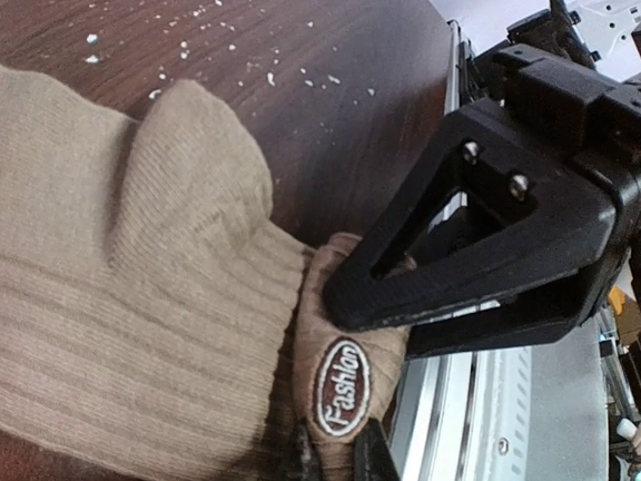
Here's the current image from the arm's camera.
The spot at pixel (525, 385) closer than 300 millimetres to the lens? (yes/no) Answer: Yes.
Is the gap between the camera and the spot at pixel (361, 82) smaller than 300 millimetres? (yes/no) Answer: Yes.
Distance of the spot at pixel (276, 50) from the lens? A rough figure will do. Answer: Approximately 156 millimetres.
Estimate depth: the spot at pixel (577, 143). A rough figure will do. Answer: Approximately 86 millimetres.
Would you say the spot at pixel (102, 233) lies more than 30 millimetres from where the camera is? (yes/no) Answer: Yes.
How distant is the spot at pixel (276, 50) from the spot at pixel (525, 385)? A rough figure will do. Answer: Approximately 254 millimetres.
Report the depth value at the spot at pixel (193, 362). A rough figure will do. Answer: Approximately 81 millimetres.
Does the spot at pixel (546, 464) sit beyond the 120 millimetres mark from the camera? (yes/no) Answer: Yes.
